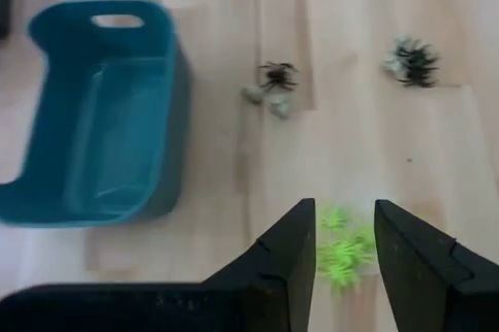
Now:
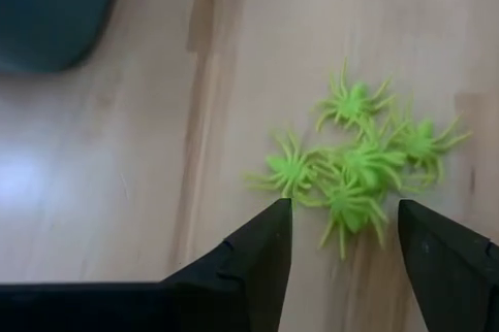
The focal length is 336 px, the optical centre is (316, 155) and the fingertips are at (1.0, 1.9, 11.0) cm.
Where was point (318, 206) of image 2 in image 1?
[325, 276]
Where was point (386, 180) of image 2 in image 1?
[356, 260]
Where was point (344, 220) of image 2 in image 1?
[339, 280]
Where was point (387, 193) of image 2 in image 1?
[358, 265]
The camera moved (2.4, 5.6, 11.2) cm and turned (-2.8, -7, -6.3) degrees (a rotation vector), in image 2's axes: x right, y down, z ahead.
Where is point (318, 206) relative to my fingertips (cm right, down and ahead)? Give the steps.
Same point in image 1: (325, 276)
Lens distortion: small
Corrected for the turn = (325, 276) rotated by (2.8, 7, 6.3) degrees = (353, 261)
Disparity in y = 261 - 206 = 55 px
Pixels from centre = 261 - 155 = 106 px
Depth = (focal length * move down - pixels from centre * move ahead) / disparity = (336 * 5.6 - 106 * 11.2) / 55 = (1881.6 - 1187.2) / 55 = 694.4 / 55 = 12.6 cm
Right of the camera = (x - centre x) * depth / focal length = (318 - 316) * 12.6 / 336 = 0.1 cm
Down from the camera = (y - centre y) * depth / focal length = (206 - 155) * 12.6 / 336 = 1.9 cm
Offset = (right, down, depth) - fingertips = (0.1, 1.9, 12.6) - (1.0, 1.9, 11.0) = (-0.9, 0.0, 1.6) cm
Would the fingertips close on that exact spot? maybe
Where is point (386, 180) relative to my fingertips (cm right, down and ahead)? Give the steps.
Same point in image 1: (356, 260)
Lens distortion: small
Corrected for the turn = (356, 260) rotated by (2.8, 7, 6.3) degrees = (386, 250)
Disparity in y = 250 - 180 = 70 px
Pixels from centre = 250 - 155 = 95 px
Depth = (focal length * move down - pixels from centre * move ahead) / disparity = (336 * 5.6 - 95 * 11.2) / 70 = (1881.6 - 1064) / 70 = 817.6 / 70 = 11.7 cm
Right of the camera = (x - centre x) * depth / focal length = (386 - 316) * 11.7 / 336 = 2.4 cm
Down from the camera = (y - centre y) * depth / focal length = (180 - 155) * 11.7 / 336 = 0.9 cm
Offset = (right, down, depth) - fingertips = (2.4, 0.9, 11.7) - (1.0, 1.9, 11.0) = (1.4, -1.0, 0.7) cm
Would the fingertips close on that exact spot? maybe
